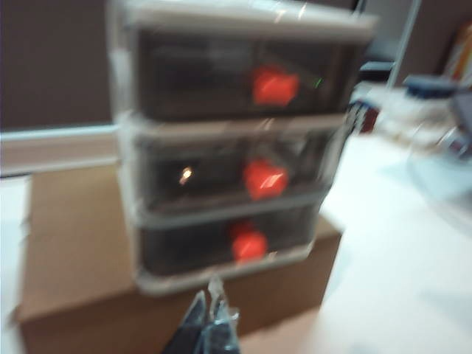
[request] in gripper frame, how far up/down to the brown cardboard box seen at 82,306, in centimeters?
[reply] 9.1 centimeters down
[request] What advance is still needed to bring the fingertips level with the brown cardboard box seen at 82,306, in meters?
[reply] 0.078 meters
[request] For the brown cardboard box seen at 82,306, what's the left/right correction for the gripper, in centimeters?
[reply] 9.0 centimeters to the left
